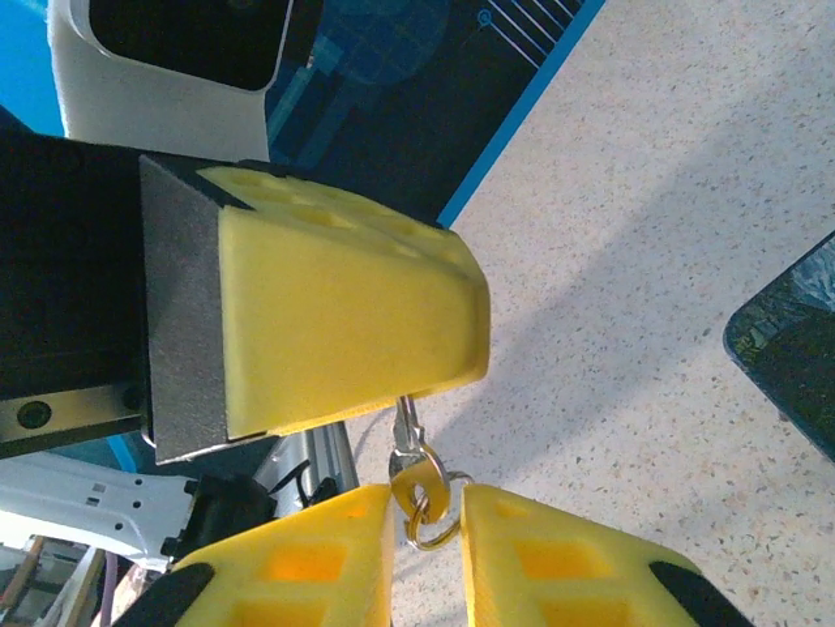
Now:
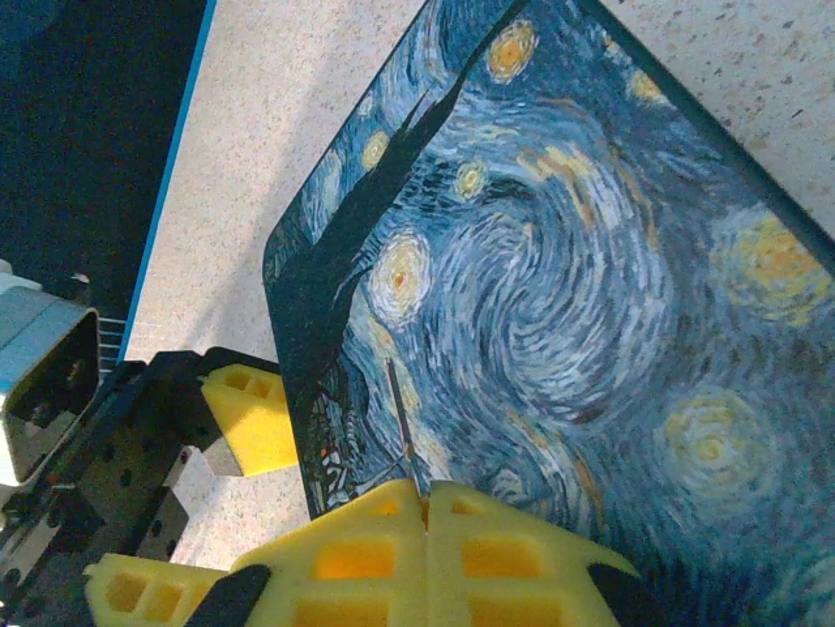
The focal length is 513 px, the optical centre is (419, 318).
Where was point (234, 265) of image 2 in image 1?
[536, 306]
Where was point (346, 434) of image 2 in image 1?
moved
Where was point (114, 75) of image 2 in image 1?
[438, 122]
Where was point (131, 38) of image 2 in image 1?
[462, 96]
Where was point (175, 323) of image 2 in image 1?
hidden
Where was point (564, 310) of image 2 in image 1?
out of view
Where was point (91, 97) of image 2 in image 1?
[414, 135]
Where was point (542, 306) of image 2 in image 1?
out of view
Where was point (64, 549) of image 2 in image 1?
hidden
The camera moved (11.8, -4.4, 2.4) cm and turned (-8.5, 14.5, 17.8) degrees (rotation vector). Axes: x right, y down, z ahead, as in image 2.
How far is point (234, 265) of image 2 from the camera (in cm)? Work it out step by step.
Match in image 1: (536, 306)
Lens distortion: small
With the camera's turn undone = (536, 306) rotated by (8.5, -14.5, -17.8) degrees = (386, 216)
Shift in x = 386 - 234 = 152 px
Pixels from centre = 386 - 419 = -33 px
Depth = (focal length * move right - pixels from centre * move ahead) / shift = (513 * 11.8 - (-33) * 2.4) / 152 = (6053.4 - (-79.2)) / 152 = 6132.6 / 152 = 40.3 cm
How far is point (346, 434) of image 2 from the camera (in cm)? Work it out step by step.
Match in image 1: it moved, so can't triangulate
Depth ≈ 13.2 cm
